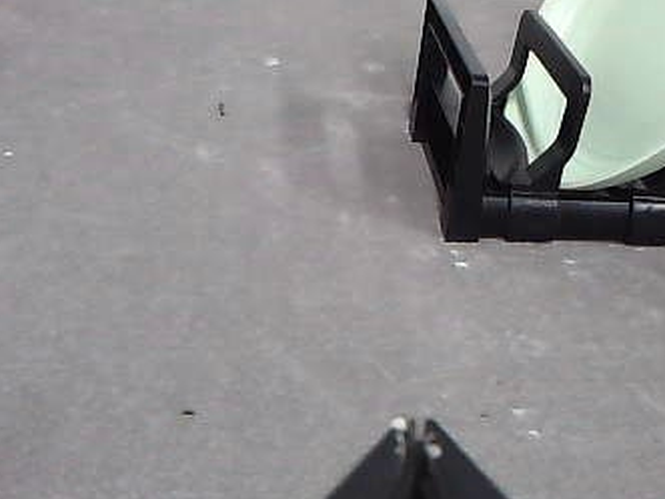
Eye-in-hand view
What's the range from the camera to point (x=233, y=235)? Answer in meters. About 0.404 m.
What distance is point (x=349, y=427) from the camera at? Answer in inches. The camera is 12.1 in from point (x=349, y=427).
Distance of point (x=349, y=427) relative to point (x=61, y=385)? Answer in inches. I'd say 3.8 in.
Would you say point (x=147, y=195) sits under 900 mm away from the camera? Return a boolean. True
